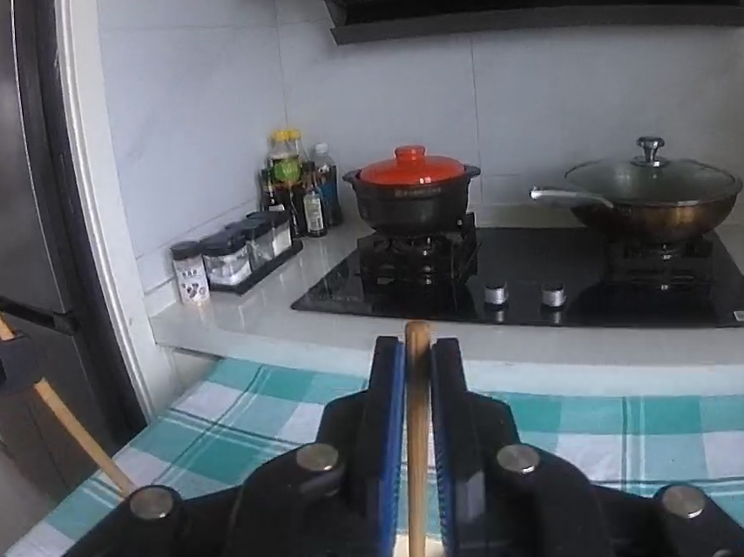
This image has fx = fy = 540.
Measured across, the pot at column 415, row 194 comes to 20 centimetres.
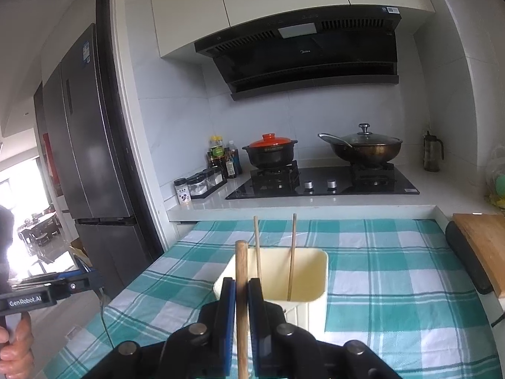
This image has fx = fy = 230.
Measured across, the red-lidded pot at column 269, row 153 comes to 20 centimetres.
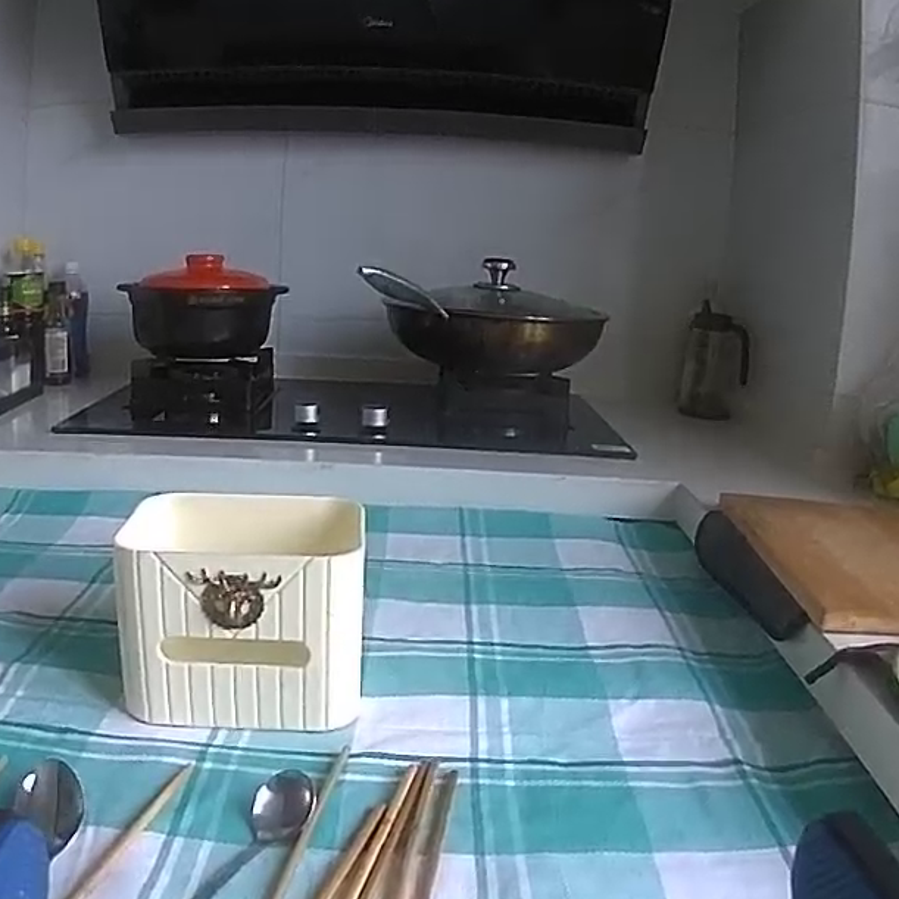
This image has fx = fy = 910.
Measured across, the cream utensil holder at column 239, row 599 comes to 16 centimetres.
